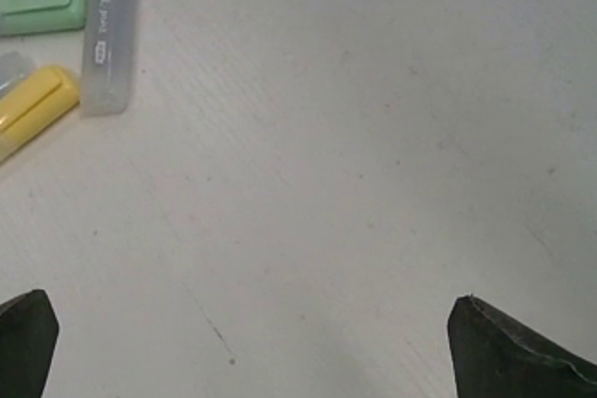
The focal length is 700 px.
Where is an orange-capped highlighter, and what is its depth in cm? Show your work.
Position in the image: (111, 22)
Edges: (89, 10), (135, 13)
Size in pixels = √((135 - 89)² + (13 - 10)²) = 46 px
Actual size ≈ 2.3 cm
Distance from the camera = focal length × actual size / size in pixels = 700 × 2.3 / 46 = 35.0 cm
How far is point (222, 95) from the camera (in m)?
0.336
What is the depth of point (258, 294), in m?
0.301
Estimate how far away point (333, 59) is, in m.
0.332
